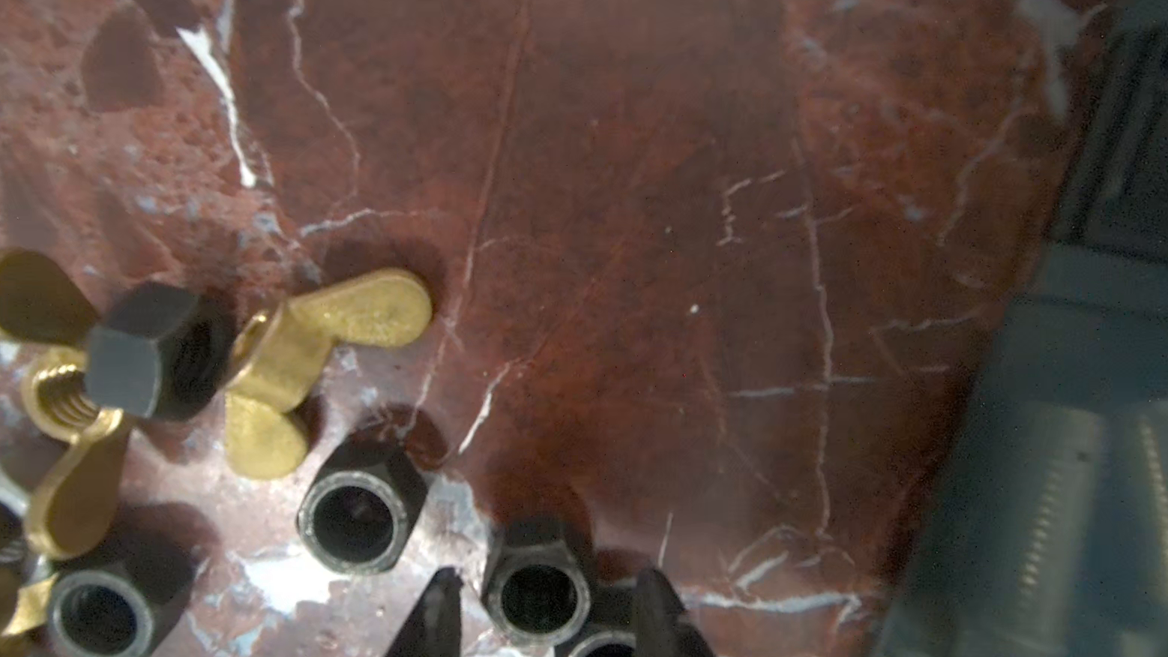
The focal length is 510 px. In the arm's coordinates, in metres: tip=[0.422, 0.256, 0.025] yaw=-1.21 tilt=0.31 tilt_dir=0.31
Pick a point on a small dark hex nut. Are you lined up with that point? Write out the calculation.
Small dark hex nut: pixel (157, 347)
Where the gripper would land: (549, 580)
Offset right in the picture: about -0.062 m
Offset up in the picture: about 0.046 m
Picture right, in the arm's axes = (cos(yaw), sin(yaw)) = (cos(-1.21), sin(-1.21)) = (0.353, -0.936)
Picture up, in the arm's axes = (-sin(yaw), cos(yaw)) = (0.936, 0.353)
Move = offset right * picture right + offset up * picture up = -0.062 * (0.353, -0.936) + 0.046 * (0.936, 0.353) = (0.021, 0.074) m
New position = tip + move = (0.422, 0.256) + (0.021, 0.074) = (0.443, 0.330) m
Distance to move = sqrt(0.021^2 + 0.074^2) = 0.077 m
Lined up (within 0.02 m)? 0.077 >= 0.02, so no
